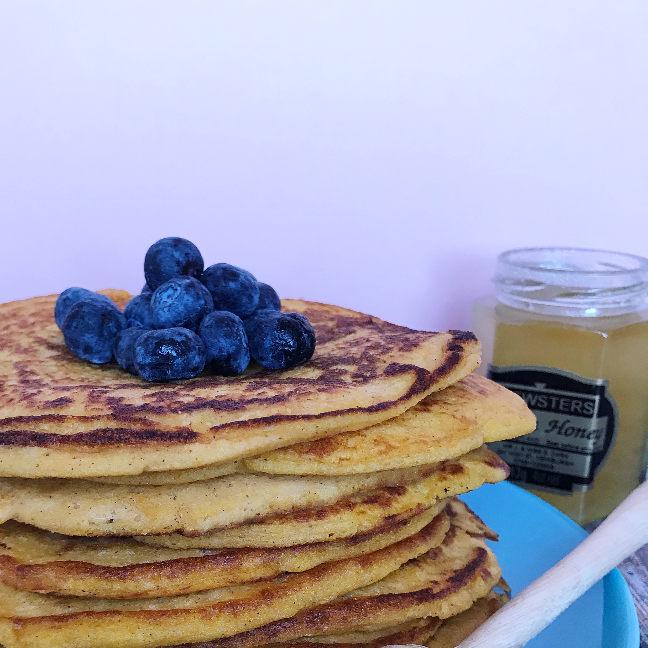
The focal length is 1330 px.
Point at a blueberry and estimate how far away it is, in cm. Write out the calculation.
Position in the image: (169, 354)
Edges: (135, 357), (205, 351)
Apparent size = sqrt((205 - 135)^2 + (357 - 351)^2) = 70 px
Physical size ≈ 1.6 cm
Distance = focal length * physical size / apparent size = 1330 * 1.6 / 70 = 30.4 cm
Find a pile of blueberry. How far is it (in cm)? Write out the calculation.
Position in the image: (187, 320)
Edges: (56, 315), (312, 328)
Apparent size = sqrt((312 - 56)^2 + (328 - 315)^2) = 256 px
Physical size ≈ 5.9 cm
Distance = focal length * physical size / apparent size = 1330 * 5.9 / 256 = 30.7 cm
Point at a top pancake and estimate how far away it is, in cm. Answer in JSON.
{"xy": [137, 420], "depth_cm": 26.5}
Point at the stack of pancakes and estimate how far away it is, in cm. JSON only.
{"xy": [182, 544], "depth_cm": 26.8}
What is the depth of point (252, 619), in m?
0.266
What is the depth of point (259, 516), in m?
0.266
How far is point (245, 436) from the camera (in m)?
0.260
